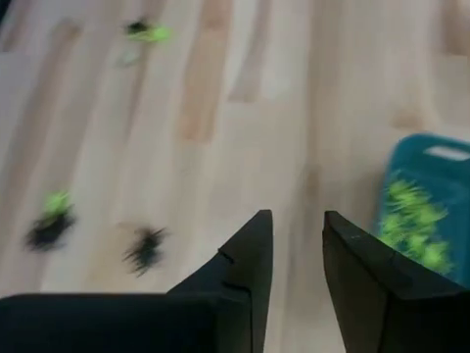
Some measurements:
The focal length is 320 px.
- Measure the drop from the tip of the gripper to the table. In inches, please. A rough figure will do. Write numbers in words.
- Seven inches.
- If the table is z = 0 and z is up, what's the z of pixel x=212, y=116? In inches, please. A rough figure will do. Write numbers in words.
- Zero inches.
